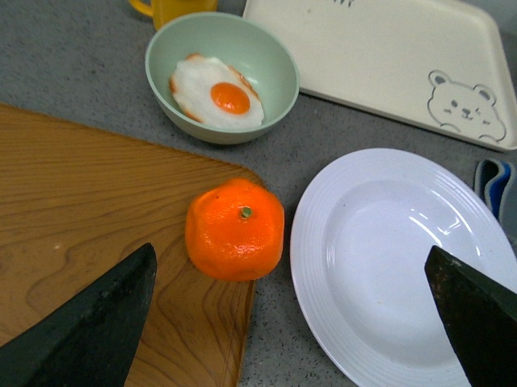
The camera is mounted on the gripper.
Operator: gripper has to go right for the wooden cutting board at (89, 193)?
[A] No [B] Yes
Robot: [A] No
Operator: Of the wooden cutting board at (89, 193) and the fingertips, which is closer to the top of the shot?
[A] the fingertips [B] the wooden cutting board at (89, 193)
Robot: [B] the wooden cutting board at (89, 193)
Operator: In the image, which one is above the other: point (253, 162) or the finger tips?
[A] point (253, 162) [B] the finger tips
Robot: [A] point (253, 162)
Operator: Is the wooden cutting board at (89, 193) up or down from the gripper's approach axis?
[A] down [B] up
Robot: [A] down
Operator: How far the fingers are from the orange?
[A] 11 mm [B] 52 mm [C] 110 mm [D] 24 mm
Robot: [C] 110 mm
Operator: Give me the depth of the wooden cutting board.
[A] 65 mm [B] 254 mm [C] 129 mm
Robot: [B] 254 mm
